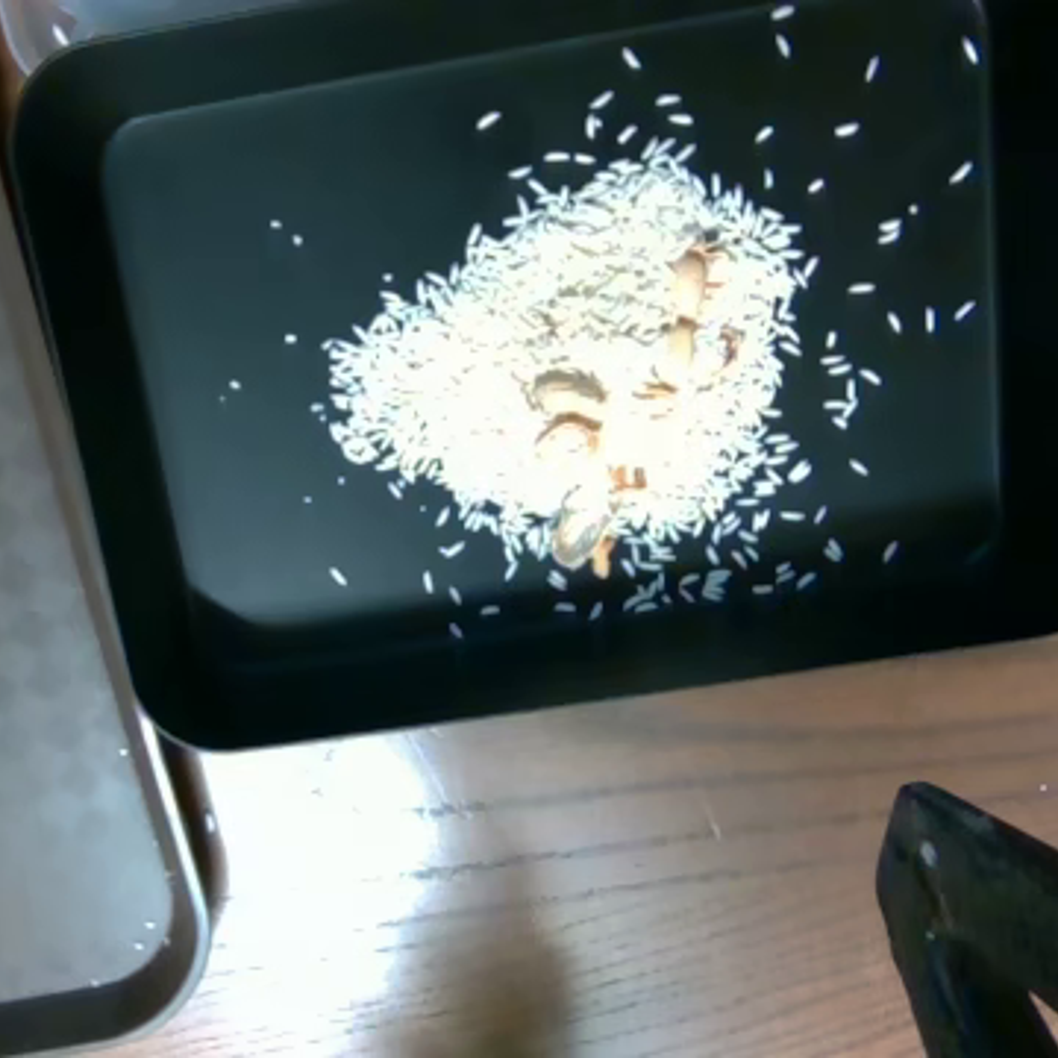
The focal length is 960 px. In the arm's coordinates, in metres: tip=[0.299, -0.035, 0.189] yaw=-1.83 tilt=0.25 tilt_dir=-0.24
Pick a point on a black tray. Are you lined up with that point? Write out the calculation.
Black tray: pixel (207, 130)
Going straight down, the gripper lands at: (399, 523)
Offset right in the image ~ -0.054 m
Offset up in the image ~ 0.114 m
Image right, in the arm's axes = (cos(yaw), sin(yaw)) = (cos(-1.83), sin(-1.83)) = (-0.256, -0.967)
Image up, in the arm's axes = (-sin(yaw), cos(yaw)) = (0.967, -0.256)
Move = offset right * image right + offset up * image up = -0.054 * (-0.256, -0.967) + 0.114 * (0.967, -0.256) = (0.124, 0.023) m
New position = tip + move = (0.299, -0.035) + (0.124, 0.023) = (0.423, -0.012) m
Length of the move = sqrt(0.124**2 + 0.023**2) = 0.126 m
Lined up (within 0.02 m)? 0.126 >= 0.02, so no
